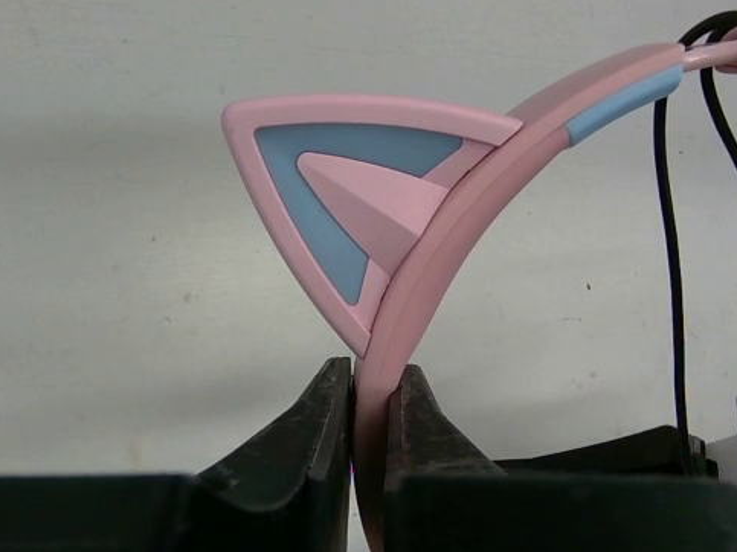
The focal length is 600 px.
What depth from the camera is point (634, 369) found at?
50.8 cm

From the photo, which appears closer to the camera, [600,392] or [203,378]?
[203,378]

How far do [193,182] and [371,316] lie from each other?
337 millimetres

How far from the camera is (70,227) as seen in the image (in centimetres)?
39.6

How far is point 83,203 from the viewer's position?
401 mm

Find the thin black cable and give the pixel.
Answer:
(670, 241)

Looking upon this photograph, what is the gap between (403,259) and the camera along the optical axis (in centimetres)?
11.4

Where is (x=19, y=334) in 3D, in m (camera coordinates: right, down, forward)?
(-0.216, 0.037, 0.379)

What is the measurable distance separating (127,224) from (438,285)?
0.340m

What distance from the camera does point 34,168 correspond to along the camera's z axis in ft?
1.297

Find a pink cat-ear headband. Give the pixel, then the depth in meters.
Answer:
[441, 241], 0.110 meters

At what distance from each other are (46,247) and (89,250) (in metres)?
0.025

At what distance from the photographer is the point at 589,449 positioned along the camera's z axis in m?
0.311

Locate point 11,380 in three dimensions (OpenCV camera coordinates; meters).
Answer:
(-0.219, 0.065, 0.373)

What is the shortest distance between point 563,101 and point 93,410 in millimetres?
368

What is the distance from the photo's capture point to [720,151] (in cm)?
57.5

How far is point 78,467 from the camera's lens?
0.376 m

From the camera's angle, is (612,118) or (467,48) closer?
(612,118)
